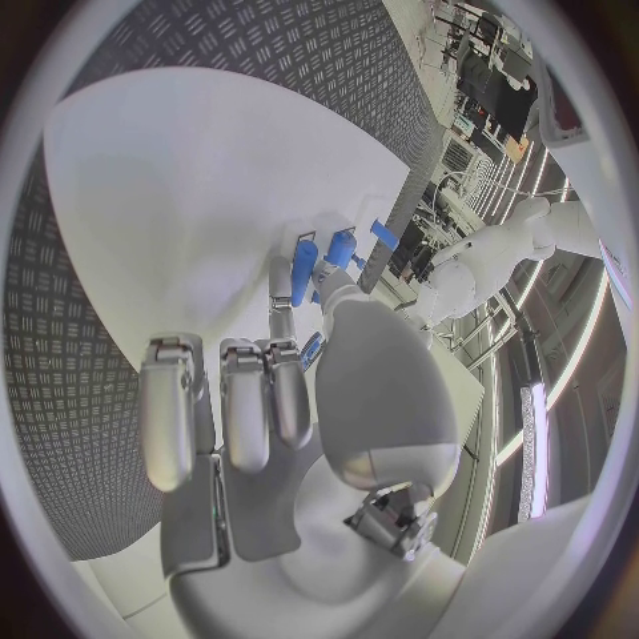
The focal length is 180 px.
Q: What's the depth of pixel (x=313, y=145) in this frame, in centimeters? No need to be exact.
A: 9
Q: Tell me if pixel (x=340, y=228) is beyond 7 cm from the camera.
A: yep
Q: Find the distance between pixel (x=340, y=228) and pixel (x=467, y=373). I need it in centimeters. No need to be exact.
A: 143
